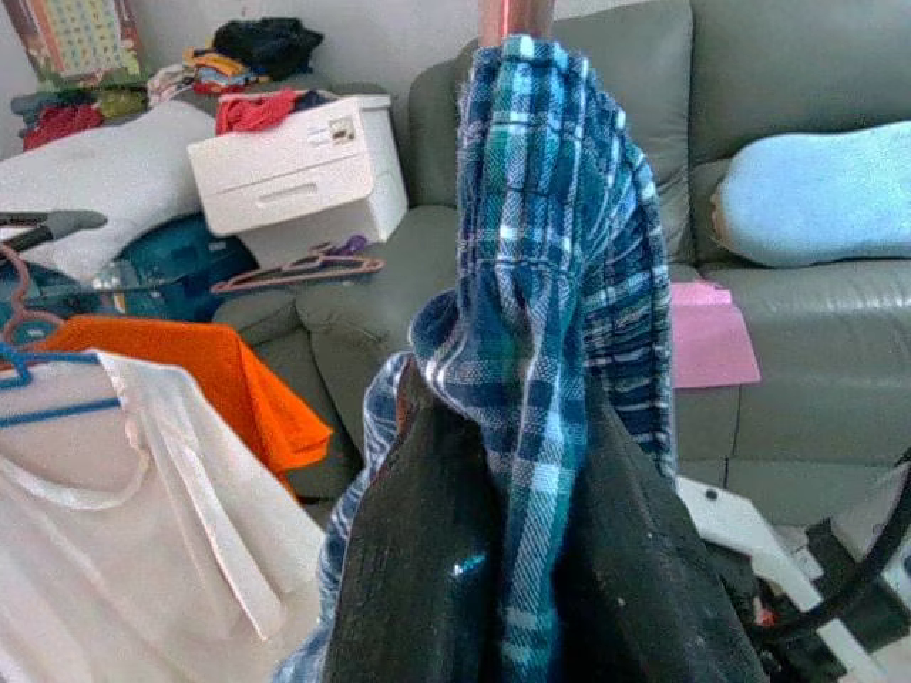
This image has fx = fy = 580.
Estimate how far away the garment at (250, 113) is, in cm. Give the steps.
Real size: about 15.5 cm
Endpoints: (217, 118), (293, 107)
Apparent size = sqrt((293 - 217)^2 + (118 - 107)^2) = 77 px
Distance = focal length * real size / apparent size = 580 * 15.5 / 77 = 116.8 cm
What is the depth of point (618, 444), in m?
0.067
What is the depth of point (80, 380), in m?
0.609
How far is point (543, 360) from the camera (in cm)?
6.2
